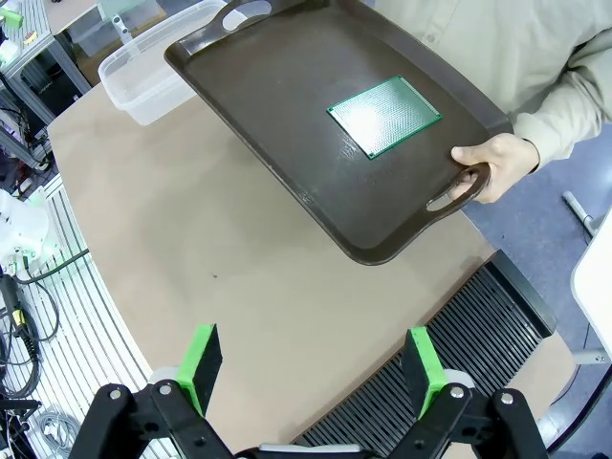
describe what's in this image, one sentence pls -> A person in a light long-sleeved shirt holds a dark brown tray with a green perforated circuit board on it over a tan tabletop, with black and green gripper fingers in the foreground.
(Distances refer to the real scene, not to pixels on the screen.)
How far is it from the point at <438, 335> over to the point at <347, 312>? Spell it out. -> Fifteen centimetres
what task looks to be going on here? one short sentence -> Someone seems to be presenting or moving a tray with a green board on it in front of the gripper.
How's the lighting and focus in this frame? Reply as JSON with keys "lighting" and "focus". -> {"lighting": "bright, with some washed-out highlights", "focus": "mostly sharp"}
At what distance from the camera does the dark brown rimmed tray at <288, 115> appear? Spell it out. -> Forty centimetres
